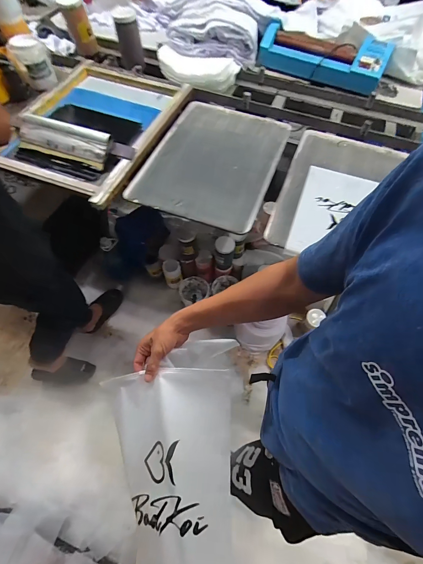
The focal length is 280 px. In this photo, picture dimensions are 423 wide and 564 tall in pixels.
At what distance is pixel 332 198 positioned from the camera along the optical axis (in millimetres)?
840

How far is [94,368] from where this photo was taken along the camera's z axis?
131.3 centimetres

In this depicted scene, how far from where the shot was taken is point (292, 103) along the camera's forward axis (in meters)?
1.15

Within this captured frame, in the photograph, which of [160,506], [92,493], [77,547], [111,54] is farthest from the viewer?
[111,54]

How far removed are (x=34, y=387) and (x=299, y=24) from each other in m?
1.93

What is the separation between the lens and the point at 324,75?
1.09 meters

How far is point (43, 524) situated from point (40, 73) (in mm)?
1671

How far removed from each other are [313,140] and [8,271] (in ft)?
3.31

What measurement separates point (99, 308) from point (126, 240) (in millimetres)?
368

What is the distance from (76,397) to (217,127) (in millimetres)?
1278

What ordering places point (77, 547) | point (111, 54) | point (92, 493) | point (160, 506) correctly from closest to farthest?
point (160, 506)
point (77, 547)
point (92, 493)
point (111, 54)

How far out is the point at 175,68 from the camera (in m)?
1.15

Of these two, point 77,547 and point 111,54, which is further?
point 111,54

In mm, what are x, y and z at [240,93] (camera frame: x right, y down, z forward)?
(116, -728, 1123)

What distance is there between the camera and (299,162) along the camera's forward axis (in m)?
0.91

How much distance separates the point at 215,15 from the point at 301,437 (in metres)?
1.44

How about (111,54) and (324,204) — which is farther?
(111,54)

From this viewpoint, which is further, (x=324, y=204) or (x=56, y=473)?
(x=56, y=473)

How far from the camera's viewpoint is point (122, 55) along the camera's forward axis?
1340 millimetres

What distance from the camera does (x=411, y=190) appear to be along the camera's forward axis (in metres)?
0.24

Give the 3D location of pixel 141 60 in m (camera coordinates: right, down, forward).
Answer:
(-0.308, -0.983, 1.322)

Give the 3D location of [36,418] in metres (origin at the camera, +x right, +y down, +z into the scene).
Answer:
(-0.766, 0.607, 1.219)

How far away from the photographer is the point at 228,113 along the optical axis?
1.08 meters
